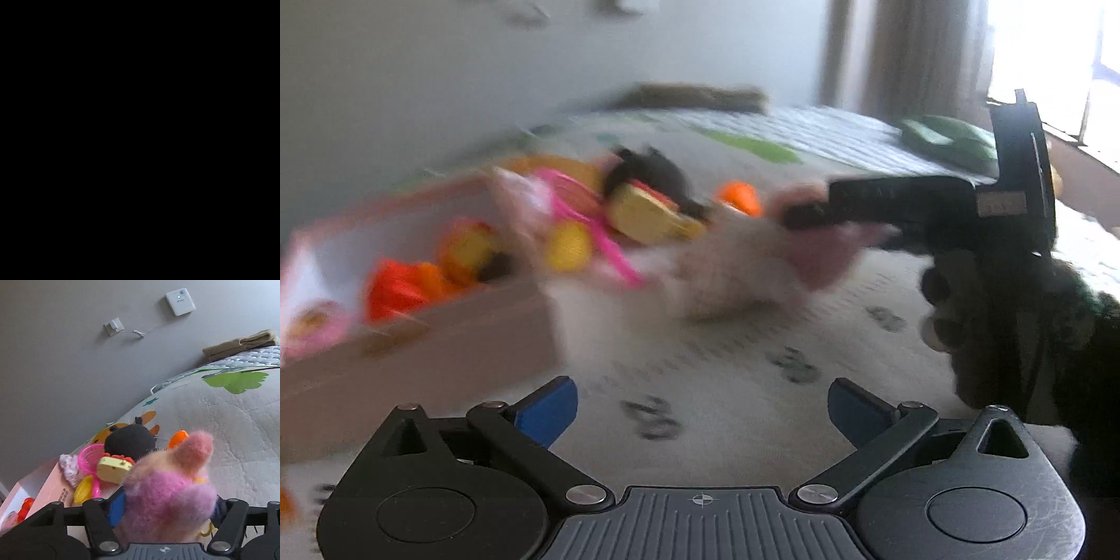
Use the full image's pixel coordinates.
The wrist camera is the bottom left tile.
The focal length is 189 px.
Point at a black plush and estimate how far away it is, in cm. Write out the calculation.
Pixel: (130, 440)
Endpoints: (109, 435), (156, 448)
Size in pixels = √((156 − 109)² + (448 − 435)²) = 49 px
Physical size ≈ 7.8 cm
Distance from the camera = focal length × physical size / size in pixels = 189 × 7.8 / 49 = 30.1 cm
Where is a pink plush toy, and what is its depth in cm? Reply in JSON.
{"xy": [172, 487], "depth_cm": 10.5}
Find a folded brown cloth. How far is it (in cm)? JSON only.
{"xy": [241, 344], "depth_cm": 75.1}
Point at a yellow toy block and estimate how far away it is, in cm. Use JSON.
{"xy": [114, 468], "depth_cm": 25.6}
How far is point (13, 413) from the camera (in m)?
0.945
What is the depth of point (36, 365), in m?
0.862
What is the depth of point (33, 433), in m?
1.030
